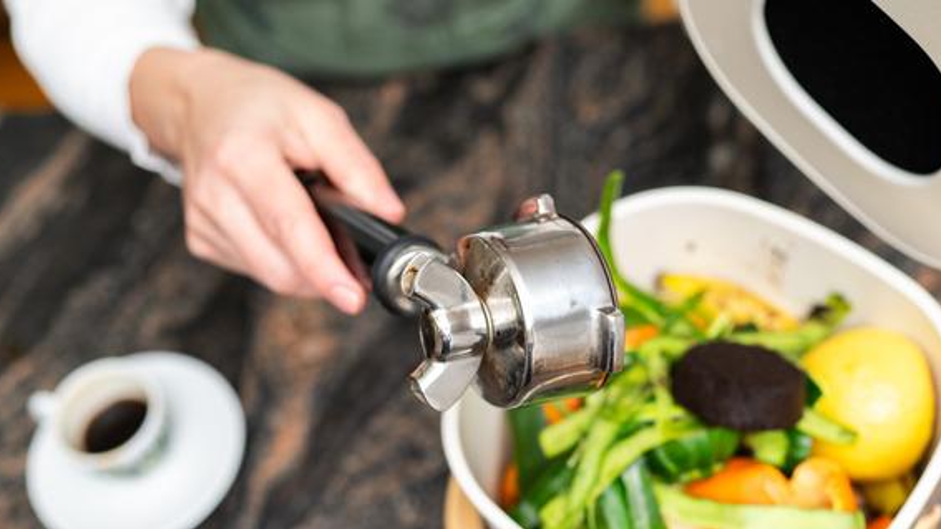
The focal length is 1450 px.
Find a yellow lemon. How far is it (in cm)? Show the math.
Location: (875, 400)
Opposite edges: (853, 329), (897, 475)
Size in pixels = sqrt((897 - 853)^2 + (475 - 329)^2) = 152 px
Actual size: about 6.5 cm
Distance = focal length * actual size / size in pixels = 1450 * 6.5 / 152 = 62.0 cm
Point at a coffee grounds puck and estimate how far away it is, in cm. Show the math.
Location: (739, 387)
Opposite edges: (672, 373), (804, 400)
Size in pixels = sqrt((804 - 672)^2 + (400 - 373)^2) = 135 px
Actual size: about 5.5 cm
Distance = focal length * actual size / size in pixels = 1450 * 5.5 / 135 = 59.1 cm
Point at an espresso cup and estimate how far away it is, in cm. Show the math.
Location: (105, 417)
Opposite edges: (30, 397), (165, 433)
Size in pixels = sqrt((165 - 30)^2 + (433 - 397)^2) = 140 px
Actual size: about 7.4 cm
Distance = focal length * actual size / size in pixels = 1450 * 7.4 / 140 = 76.6 cm
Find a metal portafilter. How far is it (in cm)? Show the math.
Location: (490, 300)
Opposite edges: (301, 178), (623, 354)
Size in pixels = sqrt((623 - 301)^2 + (354 - 178)^2) = 367 px
Actual size: about 12.5 cm
Distance = focal length * actual size / size in pixels = 1450 * 12.5 / 367 = 49.4 cm
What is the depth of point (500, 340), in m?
0.492
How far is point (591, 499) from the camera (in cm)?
60.4
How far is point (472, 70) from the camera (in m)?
0.906
